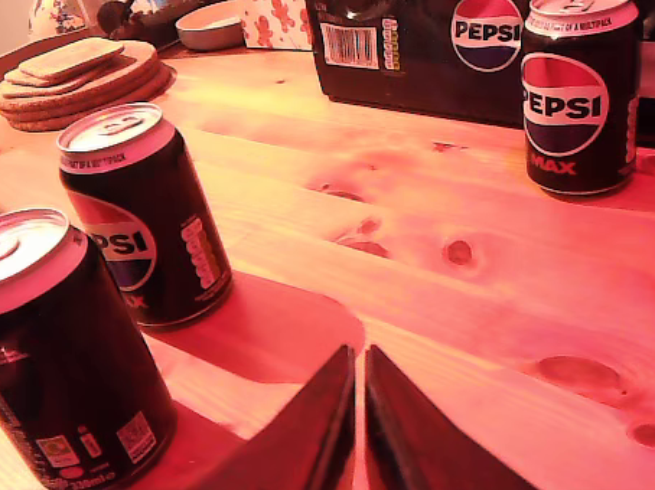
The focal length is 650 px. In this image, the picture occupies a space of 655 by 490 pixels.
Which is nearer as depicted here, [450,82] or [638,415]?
[638,415]

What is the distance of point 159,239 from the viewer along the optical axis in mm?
343

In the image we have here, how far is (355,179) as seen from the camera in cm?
48.1

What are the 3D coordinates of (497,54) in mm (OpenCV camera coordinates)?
(124, -140, 470)

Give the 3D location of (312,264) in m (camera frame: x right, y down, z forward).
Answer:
(-0.009, 0.012, 0.404)

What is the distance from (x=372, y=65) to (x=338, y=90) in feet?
0.177

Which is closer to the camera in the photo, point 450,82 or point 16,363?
point 16,363

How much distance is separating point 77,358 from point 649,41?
36.7 cm

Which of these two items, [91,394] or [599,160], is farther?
[599,160]

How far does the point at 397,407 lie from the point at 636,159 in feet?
1.266

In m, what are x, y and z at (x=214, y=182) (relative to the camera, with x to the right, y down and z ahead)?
(-0.090, -0.050, 0.523)

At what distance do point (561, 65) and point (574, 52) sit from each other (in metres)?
0.010

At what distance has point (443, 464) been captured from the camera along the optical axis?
3.37 inches

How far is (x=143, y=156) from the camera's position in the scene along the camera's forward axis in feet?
1.044

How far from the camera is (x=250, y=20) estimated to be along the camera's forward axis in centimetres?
77.3

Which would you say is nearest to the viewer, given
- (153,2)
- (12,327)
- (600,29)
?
(12,327)

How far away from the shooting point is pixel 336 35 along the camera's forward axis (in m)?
0.562

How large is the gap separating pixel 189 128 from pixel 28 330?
416mm

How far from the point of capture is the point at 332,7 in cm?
55.0

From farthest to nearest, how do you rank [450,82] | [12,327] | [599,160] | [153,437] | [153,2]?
1. [153,2]
2. [450,82]
3. [599,160]
4. [153,437]
5. [12,327]

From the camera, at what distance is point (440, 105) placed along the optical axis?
1.735 feet

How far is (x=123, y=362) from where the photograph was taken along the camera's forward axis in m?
0.271

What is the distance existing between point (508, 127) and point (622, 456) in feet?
0.981
